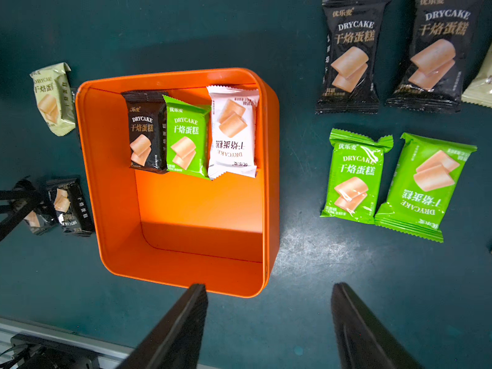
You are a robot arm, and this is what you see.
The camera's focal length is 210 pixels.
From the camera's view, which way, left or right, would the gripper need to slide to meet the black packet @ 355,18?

right

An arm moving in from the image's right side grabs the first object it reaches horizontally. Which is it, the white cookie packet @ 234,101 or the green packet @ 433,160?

the green packet

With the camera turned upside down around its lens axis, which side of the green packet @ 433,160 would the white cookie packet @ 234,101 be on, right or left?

right

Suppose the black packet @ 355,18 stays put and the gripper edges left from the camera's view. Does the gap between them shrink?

no

